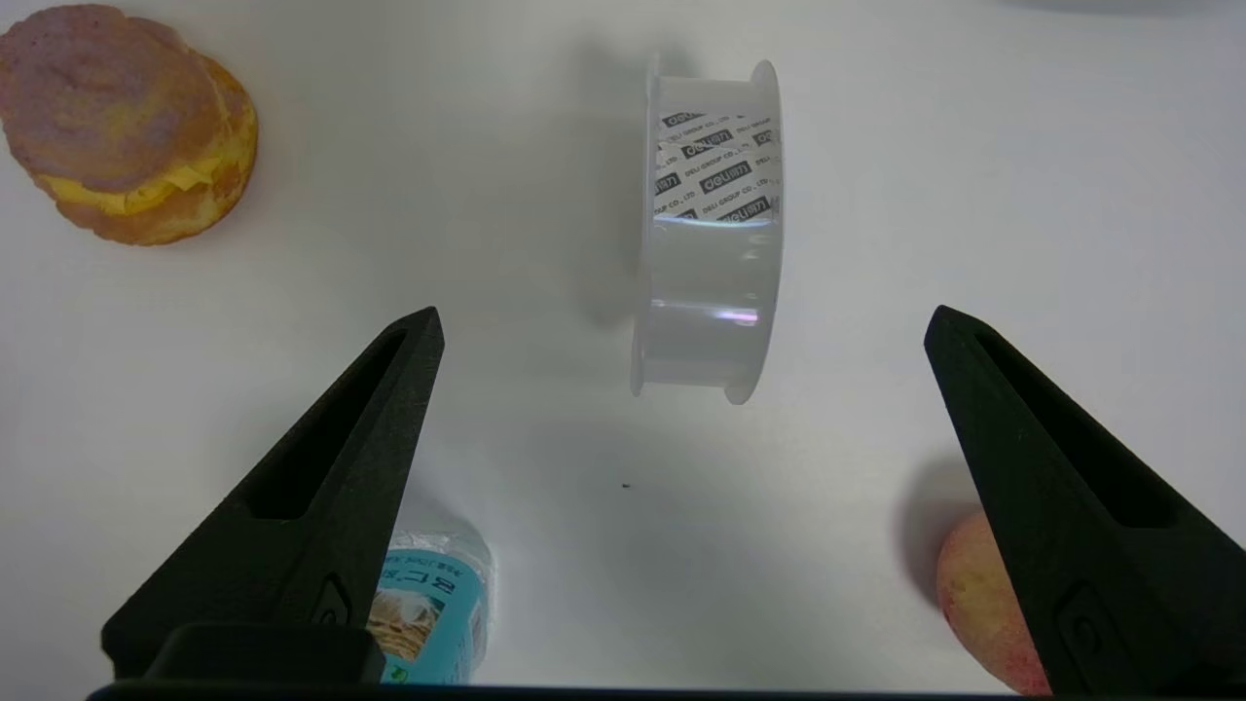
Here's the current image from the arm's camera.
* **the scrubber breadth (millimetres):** not in this picture
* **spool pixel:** column 711, row 234
